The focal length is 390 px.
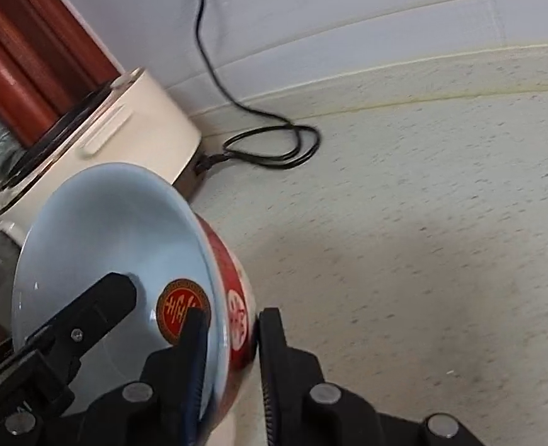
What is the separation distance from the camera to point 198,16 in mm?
403

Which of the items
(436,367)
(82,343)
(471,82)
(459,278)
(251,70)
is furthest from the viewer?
(251,70)

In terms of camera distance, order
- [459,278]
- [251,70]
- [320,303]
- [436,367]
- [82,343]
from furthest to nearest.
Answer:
[251,70], [320,303], [459,278], [436,367], [82,343]

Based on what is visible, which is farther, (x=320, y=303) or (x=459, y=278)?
(x=320, y=303)

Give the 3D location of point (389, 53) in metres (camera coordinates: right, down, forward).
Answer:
(0.123, -0.173, 0.362)

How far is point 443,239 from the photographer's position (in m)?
0.256

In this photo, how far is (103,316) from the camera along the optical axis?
0.424 feet

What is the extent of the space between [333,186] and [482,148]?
5.65 inches

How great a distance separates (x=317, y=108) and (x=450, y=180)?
21.3 centimetres

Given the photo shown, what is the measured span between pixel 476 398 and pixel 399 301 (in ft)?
0.282

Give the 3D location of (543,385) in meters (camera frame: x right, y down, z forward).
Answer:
(0.146, 0.084, 0.155)

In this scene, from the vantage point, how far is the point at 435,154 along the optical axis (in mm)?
317

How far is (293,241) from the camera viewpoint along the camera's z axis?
1.096ft

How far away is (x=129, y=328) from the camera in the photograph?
0.502ft

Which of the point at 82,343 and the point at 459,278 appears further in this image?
the point at 459,278

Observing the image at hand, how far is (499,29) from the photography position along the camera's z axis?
28.1cm

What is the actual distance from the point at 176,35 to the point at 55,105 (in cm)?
28.0

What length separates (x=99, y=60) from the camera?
54.7 cm

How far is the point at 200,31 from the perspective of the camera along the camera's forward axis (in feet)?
1.467

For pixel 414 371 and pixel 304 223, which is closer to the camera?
pixel 414 371

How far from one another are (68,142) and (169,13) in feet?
0.751

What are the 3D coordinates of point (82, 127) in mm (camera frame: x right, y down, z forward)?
(-194, -99, 355)

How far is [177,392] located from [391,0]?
14.57 inches
